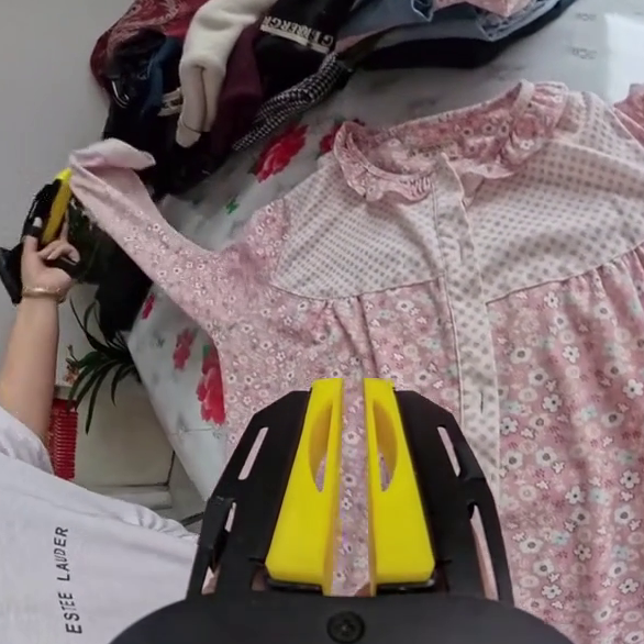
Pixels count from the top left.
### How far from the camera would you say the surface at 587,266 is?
6.5 inches

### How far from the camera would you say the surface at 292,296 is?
13.4 inches

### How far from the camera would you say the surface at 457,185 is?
9.5 inches

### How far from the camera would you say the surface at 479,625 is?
1.2 inches

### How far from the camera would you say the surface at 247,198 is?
20.8 inches

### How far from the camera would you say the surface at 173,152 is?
24.8 inches

